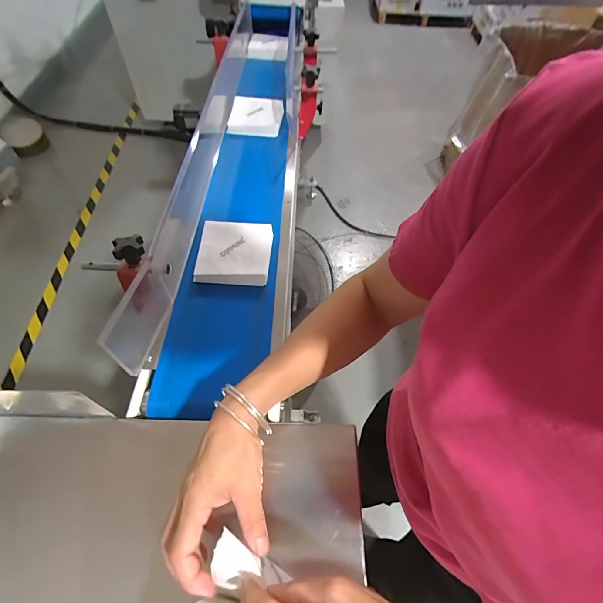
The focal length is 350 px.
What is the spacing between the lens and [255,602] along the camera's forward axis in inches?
9.28

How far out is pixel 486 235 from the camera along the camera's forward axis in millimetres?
212

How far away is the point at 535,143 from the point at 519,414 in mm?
148

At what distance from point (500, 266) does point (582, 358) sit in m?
0.062

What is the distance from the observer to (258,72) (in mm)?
963

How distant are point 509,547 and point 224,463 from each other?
20.9cm

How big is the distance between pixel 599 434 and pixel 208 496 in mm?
270

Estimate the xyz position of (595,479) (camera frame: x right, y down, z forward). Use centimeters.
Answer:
(13.8, 8.3, 16.3)

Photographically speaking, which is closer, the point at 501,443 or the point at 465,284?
the point at 501,443

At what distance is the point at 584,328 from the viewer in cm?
16.7

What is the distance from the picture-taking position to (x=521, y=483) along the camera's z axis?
0.191 m

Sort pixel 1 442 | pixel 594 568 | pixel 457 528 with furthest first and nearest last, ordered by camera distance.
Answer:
pixel 1 442
pixel 457 528
pixel 594 568

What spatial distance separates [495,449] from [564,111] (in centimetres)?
18.6

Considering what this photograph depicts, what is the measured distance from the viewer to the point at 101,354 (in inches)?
60.50

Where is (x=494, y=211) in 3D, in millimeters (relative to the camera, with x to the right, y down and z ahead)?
(114, -54, 207)

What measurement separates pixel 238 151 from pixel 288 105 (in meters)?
0.191

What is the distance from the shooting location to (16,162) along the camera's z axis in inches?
75.36

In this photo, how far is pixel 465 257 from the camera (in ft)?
0.742

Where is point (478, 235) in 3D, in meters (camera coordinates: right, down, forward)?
(0.110, -0.041, 0.218)

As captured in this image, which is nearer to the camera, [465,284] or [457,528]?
[465,284]

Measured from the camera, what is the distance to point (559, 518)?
0.176 m

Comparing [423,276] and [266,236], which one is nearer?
[423,276]

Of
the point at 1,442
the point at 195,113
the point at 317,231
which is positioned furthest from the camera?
the point at 317,231
